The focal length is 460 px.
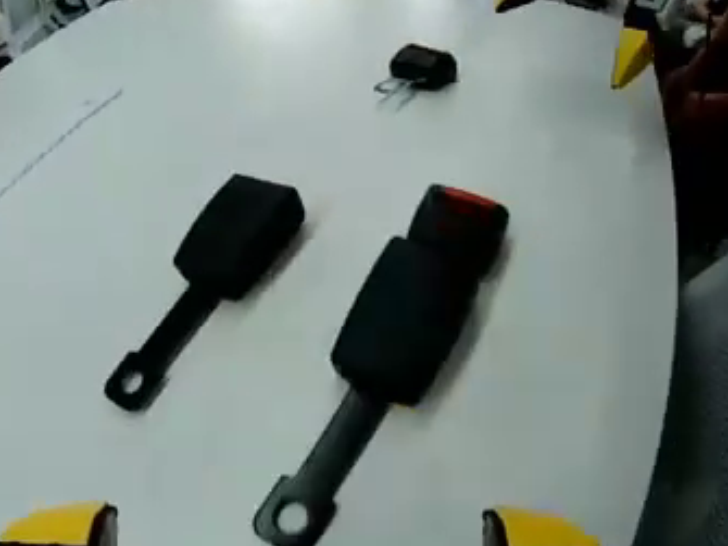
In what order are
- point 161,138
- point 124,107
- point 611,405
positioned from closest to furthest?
point 611,405 < point 161,138 < point 124,107

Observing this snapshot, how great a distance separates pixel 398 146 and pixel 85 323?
25.7 centimetres

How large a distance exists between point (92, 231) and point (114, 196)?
0.130 feet

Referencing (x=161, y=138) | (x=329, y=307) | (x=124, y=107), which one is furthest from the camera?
(x=124, y=107)

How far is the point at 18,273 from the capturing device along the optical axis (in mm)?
292

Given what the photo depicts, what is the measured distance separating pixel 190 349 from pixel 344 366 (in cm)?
9.5

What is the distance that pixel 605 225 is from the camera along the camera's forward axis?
0.281 metres

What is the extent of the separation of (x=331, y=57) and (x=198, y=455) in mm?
408

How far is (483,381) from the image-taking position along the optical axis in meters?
0.221

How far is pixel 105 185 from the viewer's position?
0.347 m

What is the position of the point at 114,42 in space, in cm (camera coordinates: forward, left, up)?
(60.9, 39.6, 38.8)

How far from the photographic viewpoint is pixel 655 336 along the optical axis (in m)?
0.227

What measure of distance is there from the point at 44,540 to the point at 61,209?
0.348 meters

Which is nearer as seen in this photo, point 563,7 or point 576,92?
point 576,92

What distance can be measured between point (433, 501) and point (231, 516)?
9.2 cm

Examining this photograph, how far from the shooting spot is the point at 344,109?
38.0 centimetres

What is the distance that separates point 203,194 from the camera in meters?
0.324

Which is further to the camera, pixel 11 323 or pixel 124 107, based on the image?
pixel 124 107

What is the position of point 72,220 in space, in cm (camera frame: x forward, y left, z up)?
(32.3, 23.8, 4.5)

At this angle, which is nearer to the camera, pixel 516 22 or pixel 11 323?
pixel 11 323

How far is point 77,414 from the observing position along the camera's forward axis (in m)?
0.216

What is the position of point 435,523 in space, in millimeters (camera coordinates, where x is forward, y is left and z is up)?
(180, -35, -108)

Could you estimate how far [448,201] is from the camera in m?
0.256
